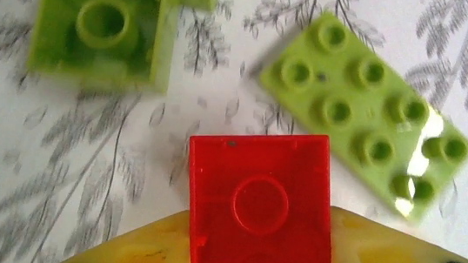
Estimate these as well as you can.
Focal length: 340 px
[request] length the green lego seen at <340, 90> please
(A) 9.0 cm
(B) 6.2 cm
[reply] (B)
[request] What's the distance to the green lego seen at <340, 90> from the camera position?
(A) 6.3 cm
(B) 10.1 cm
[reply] (B)
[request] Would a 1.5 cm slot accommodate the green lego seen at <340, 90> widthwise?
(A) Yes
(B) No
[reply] (B)
